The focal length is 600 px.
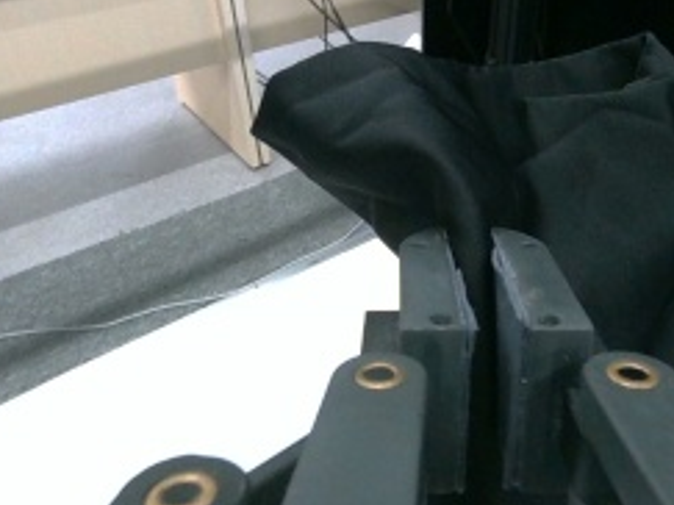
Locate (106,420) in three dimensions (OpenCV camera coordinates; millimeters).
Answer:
(-122, 90, 343)

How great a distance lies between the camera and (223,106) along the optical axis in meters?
1.73

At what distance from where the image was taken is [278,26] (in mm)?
1535

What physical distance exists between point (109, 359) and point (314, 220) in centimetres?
117.1

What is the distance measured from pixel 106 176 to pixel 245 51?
0.56 m

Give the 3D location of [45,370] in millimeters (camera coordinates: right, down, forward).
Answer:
(-554, 227, 1246)

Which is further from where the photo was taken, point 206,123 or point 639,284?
point 206,123

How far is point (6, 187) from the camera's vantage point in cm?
176.1

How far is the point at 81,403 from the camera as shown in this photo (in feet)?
1.16

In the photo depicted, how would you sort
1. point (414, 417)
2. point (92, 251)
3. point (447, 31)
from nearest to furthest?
point (414, 417), point (447, 31), point (92, 251)

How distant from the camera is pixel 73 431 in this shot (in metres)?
0.34

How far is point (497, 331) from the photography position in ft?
0.31

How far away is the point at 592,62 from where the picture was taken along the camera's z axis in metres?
0.17

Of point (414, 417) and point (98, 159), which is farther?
point (98, 159)

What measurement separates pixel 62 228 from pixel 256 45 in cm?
66.3

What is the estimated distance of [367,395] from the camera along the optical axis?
0.07m

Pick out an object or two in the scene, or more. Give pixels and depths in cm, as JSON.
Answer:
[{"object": "black garment", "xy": [608, 198], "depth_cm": 14.5}]

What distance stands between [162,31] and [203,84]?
376mm
